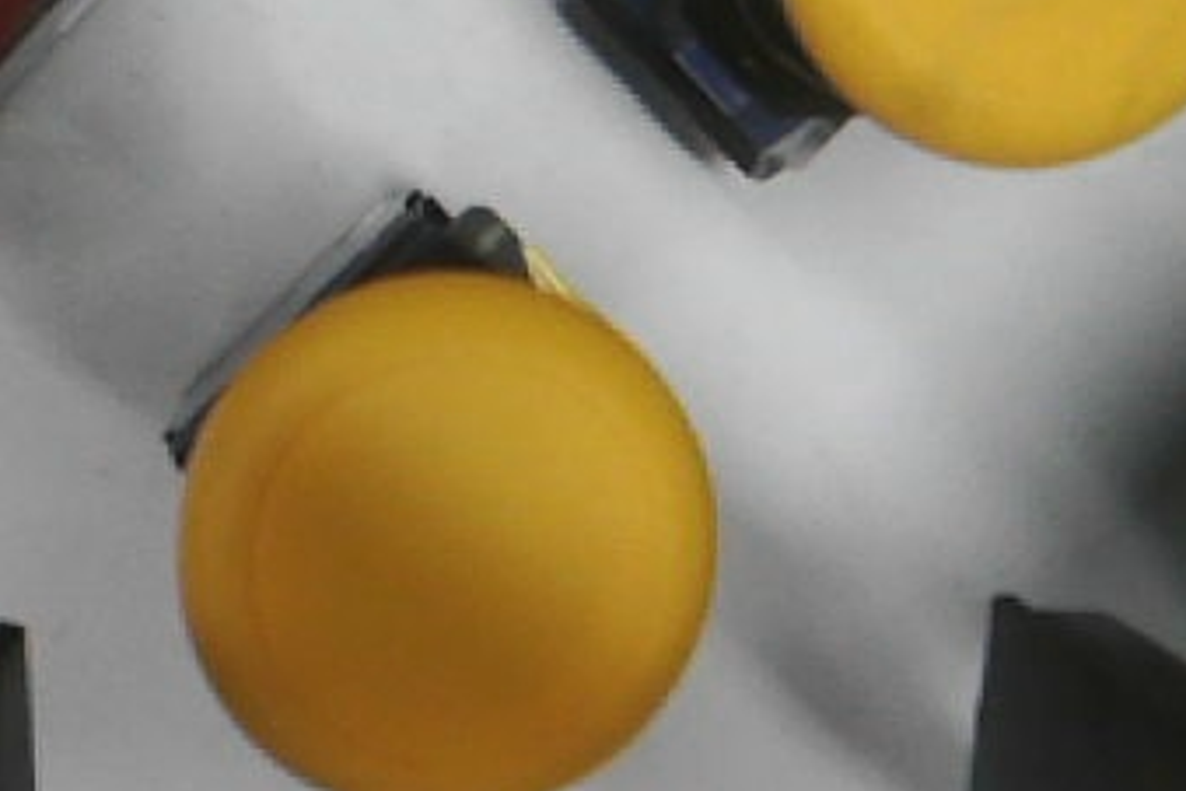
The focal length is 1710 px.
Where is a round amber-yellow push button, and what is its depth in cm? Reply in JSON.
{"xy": [449, 544], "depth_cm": 11.8}
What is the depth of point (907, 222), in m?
0.198
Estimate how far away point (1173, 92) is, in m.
0.124
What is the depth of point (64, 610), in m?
0.190
